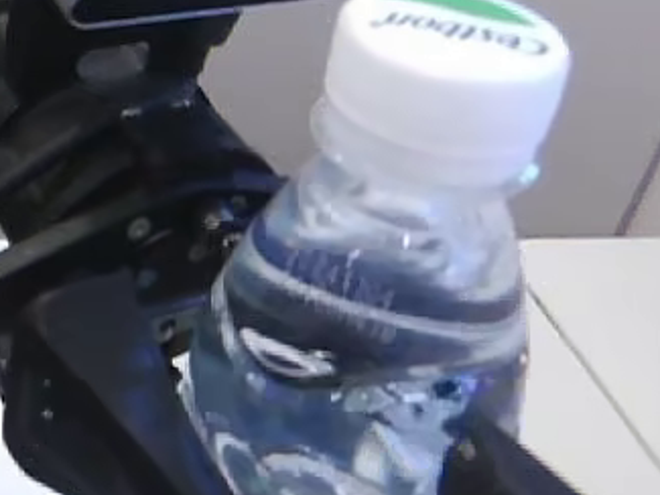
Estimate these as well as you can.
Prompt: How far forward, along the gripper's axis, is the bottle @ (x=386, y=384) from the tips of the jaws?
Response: 2.4 inches

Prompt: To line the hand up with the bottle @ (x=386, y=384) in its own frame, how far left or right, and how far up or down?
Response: Right by 1.5 inches / down by 1.1 inches

